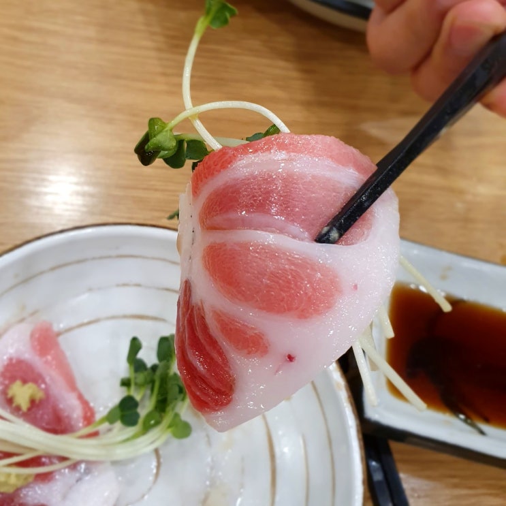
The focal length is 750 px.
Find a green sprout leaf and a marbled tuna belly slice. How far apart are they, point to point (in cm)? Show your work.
Green sprout leaf: pixel (143, 152), depth ≈ 15.8 cm
Marbled tuna belly slice: pixel (274, 271), depth ≈ 14.7 cm
Gap in the image plane ≈ 3.7 cm
Depth gap = 15.8 − 14.7 = 1.1 cm
Total distance = √(gap in the image plane² + depth gap²) = √(3.7² + 1.1²) = 3.9 cm
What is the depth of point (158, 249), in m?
0.217
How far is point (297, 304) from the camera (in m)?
0.147
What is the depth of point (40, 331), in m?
0.209
